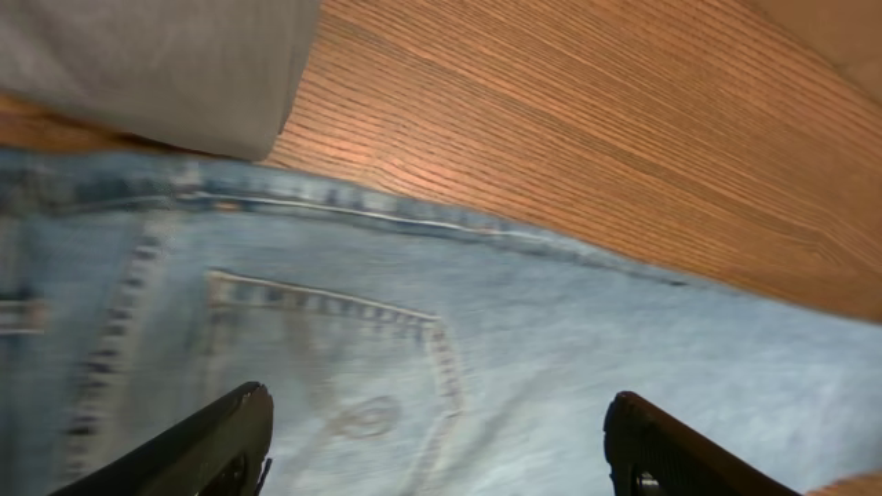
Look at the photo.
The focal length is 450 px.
Would the hand remain short of the denim following a 0.2 m forward move along its axis?
1. Yes 2. No
2.
